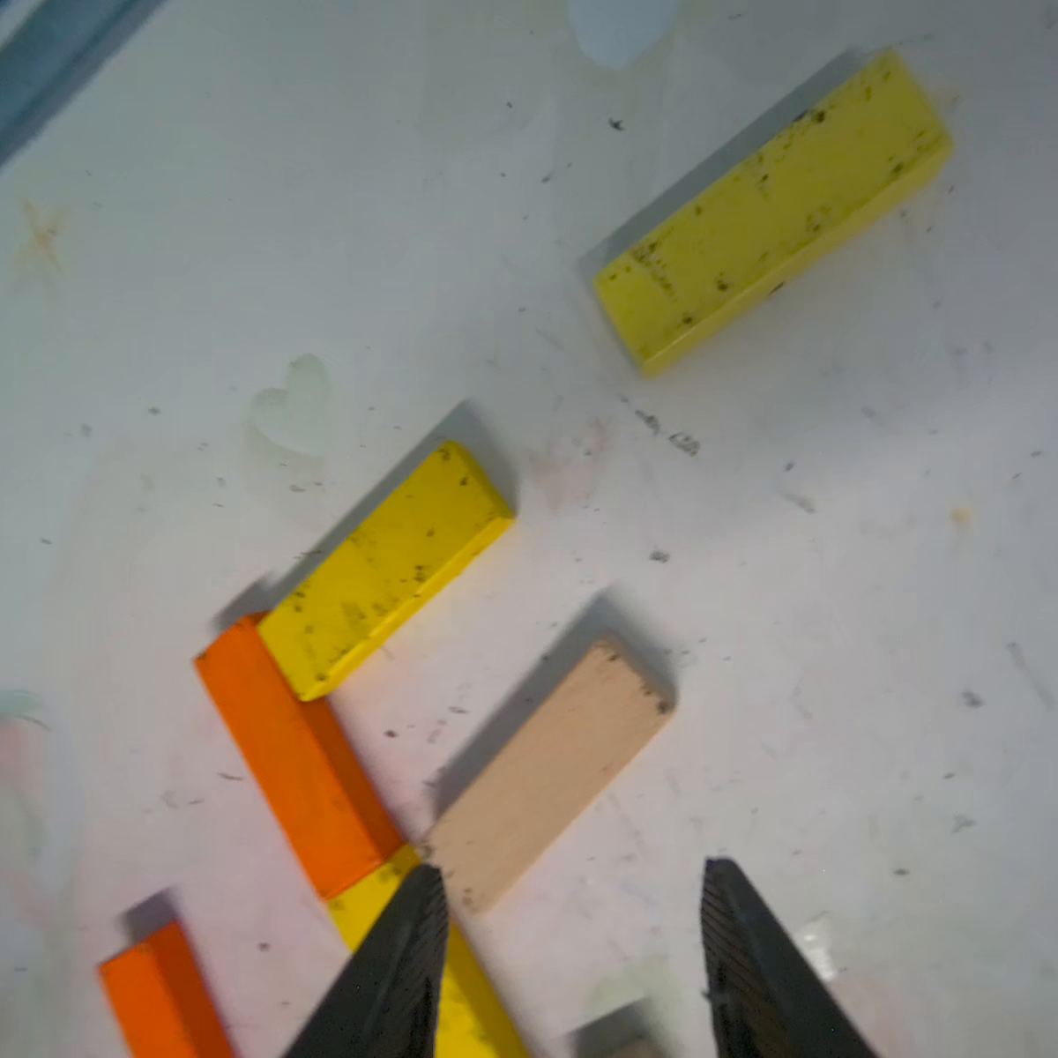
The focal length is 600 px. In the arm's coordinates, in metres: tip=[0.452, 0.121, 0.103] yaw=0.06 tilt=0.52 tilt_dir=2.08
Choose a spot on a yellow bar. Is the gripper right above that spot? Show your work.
Yellow bar: at (482, 1026)
Where the gripper would land: (627, 737)
Offset right in the image ≈ -0.044 m
Offset up in the image ≈ -0.087 m
Image right, in the arm's axes = (cos(yaw), sin(yaw)) = (cos(0.06), sin(0.06)) = (0.998, 0.060)
Image up, in the arm's axes = (-sin(yaw), cos(yaw)) = (-0.060, 0.998)
Move = offset right × image right + offset up × image up = -0.044 × (0.998, 0.060) + (-0.087) × (-0.060, 0.998) = (-0.039, -0.089) m
Target = tip + move = (0.452, 0.121) + (-0.039, -0.089) = (0.413, 0.032) m
Length of the move = √((-0.039)² + (-0.089)²) = 0.097 m
Lined up (within 0.02 m)? 0.097 ≥ 0.02, so no
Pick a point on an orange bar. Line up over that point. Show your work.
Orange bar: at (288, 736)
Where the gripper would land: (627, 737)
Offset right in the image ≈ -0.116 m
Offset up in the image ≈ -0.010 m
Image right, in the arm's axes = (cos(yaw), sin(yaw)) = (cos(0.06), sin(0.06)) = (0.998, 0.060)
Image up, in the arm's axes = (-sin(yaw), cos(yaw)) = (-0.060, 0.998)
Move = offset right × image right + offset up × image up = -0.116 × (0.998, 0.060) + (-0.010) × (-0.060, 0.998) = (-0.115, -0.017) m
Target = tip + move = (0.452, 0.121) + (-0.115, -0.017) = (0.337, 0.104) m
Length of the move = √((-0.115)² + (-0.017)²) = 0.116 m
Lined up already (within 0.02 m)? 0.116 ≥ 0.02, so no
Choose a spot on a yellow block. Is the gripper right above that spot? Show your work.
Yellow block: at (864, 148)
Where the gripper would land: (627, 737)
Offset right in the image ≈ 0.060 m
Offset up in the image ≈ 0.149 m
Image right, in the arm's axes = (cos(yaw), sin(yaw)) = (cos(0.06), sin(0.06)) = (0.998, 0.060)
Image up, in the arm's axes = (-sin(yaw), cos(yaw)) = (-0.060, 0.998)
Move = offset right × image right + offset up × image up = 0.060 × (0.998, 0.060) + 0.149 × (-0.060, 0.998) = (0.051, 0.152) m
Target = tip + move = (0.452, 0.121) + (0.051, 0.152) = (0.503, 0.273) m
Length of the move = √(0.051² + 0.152²) = 0.160 m
Lined up (within 0.02 m)? 0.160 ≥ 0.02, so no
